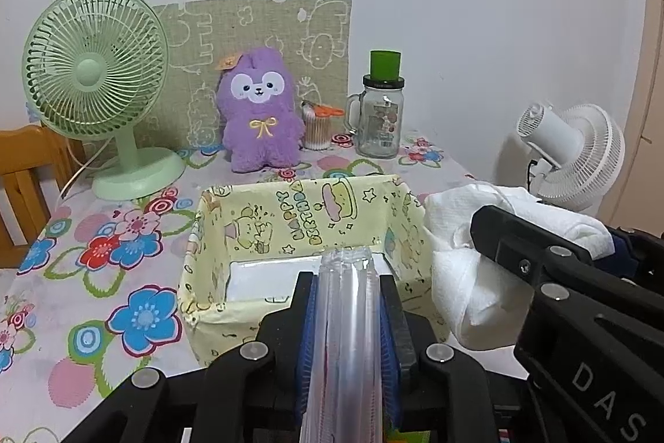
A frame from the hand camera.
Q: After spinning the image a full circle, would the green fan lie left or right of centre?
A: left
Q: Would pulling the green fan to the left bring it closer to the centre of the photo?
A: no
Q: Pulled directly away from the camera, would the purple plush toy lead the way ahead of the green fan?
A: yes
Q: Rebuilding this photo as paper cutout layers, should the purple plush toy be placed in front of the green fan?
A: no
